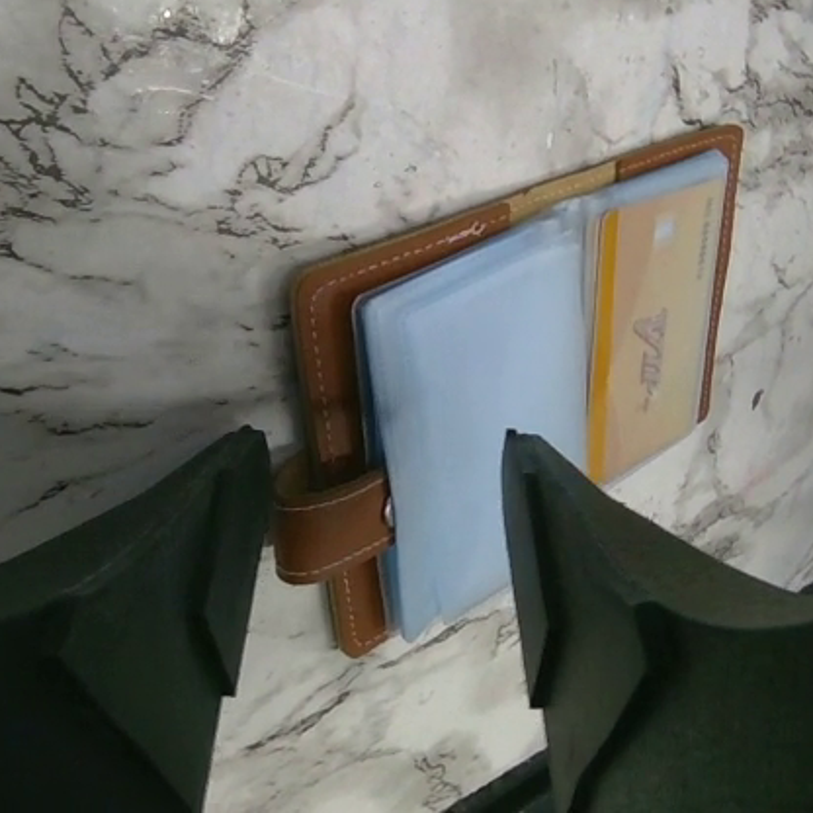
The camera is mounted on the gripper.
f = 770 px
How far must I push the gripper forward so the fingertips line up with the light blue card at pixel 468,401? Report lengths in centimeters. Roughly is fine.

About 2 centimeters along the axis.

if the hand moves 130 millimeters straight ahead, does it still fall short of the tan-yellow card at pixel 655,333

No.

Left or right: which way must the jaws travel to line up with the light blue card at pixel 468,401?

For the light blue card at pixel 468,401, it's right.

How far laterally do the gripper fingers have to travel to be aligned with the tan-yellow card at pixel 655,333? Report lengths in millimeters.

From here, 76 millimeters to the right.

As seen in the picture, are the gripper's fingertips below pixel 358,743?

No.

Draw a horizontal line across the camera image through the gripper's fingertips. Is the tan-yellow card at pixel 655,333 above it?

Yes.

